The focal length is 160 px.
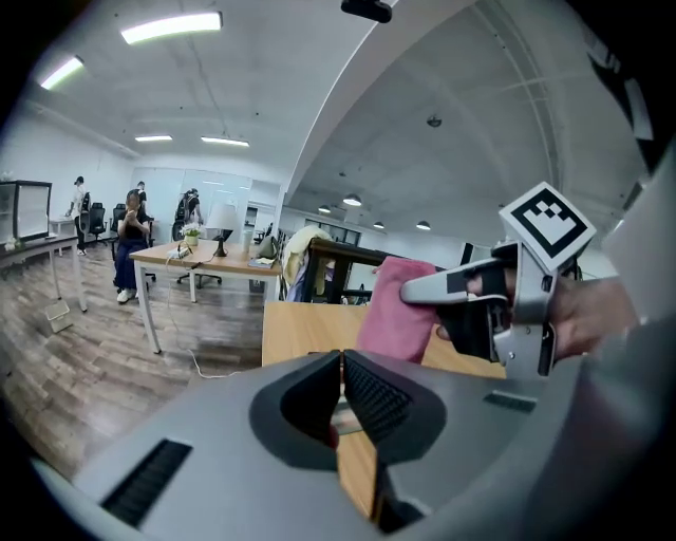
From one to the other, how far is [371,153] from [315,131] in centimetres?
253.7

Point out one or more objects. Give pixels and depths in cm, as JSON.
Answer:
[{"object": "bench", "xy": [301, 330], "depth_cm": 44.8}, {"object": "cloth", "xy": [393, 309], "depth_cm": 17.3}]

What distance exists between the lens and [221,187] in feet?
11.732

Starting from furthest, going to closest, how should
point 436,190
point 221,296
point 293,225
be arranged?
point 293,225 → point 436,190 → point 221,296

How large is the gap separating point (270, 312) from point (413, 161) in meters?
4.284

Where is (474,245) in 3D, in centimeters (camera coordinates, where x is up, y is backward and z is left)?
(89.7, -450.6, -481.8)

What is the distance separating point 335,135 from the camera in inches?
113.99

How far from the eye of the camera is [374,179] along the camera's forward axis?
444.7 cm

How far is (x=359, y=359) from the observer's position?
93 mm

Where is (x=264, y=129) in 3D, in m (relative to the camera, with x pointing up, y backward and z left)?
(3.513, -2.950, 1.786)

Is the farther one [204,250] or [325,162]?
[325,162]

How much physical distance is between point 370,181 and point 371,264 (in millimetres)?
4823

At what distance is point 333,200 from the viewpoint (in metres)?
6.122

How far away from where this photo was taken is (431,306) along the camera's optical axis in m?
0.152

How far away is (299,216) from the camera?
6114 mm

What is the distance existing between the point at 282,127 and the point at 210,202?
275.3 centimetres

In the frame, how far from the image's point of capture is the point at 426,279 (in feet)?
0.477

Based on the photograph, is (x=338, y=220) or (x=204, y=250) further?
(x=338, y=220)
